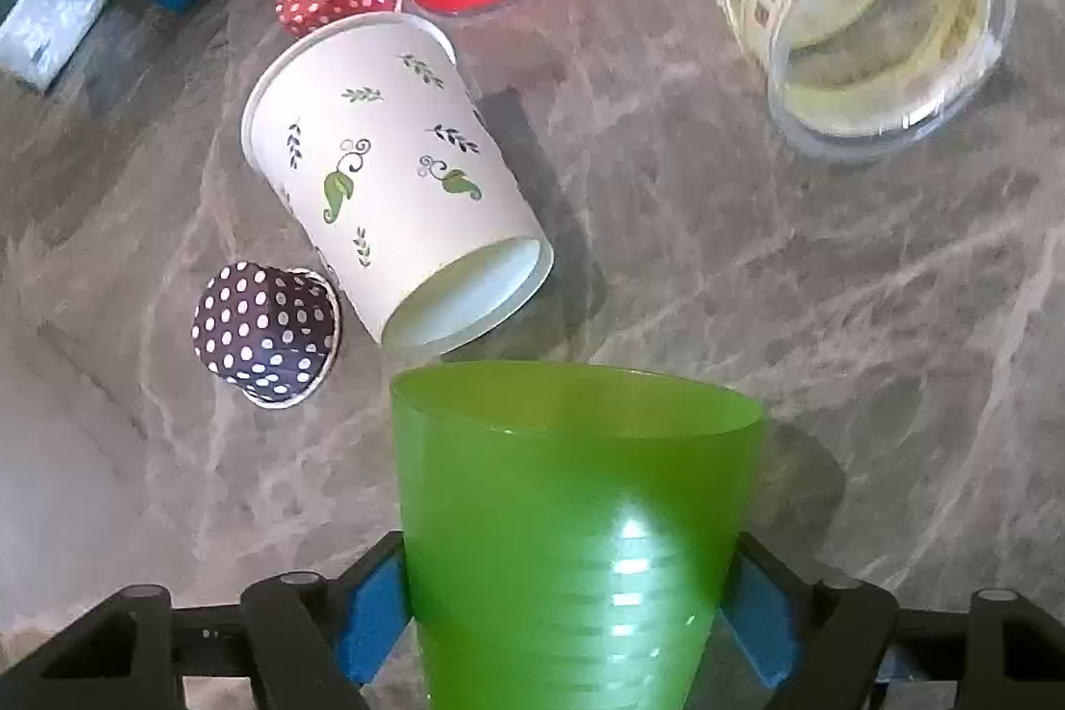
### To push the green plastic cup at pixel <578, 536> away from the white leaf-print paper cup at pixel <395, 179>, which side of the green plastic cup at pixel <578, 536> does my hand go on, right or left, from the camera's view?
Left.

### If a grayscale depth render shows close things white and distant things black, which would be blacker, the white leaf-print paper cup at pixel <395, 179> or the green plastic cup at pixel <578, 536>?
The white leaf-print paper cup.

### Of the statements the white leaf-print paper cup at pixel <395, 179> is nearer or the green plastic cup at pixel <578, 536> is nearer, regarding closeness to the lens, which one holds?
The green plastic cup is nearer.

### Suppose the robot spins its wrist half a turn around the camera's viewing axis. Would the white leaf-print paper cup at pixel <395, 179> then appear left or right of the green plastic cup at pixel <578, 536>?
Right.

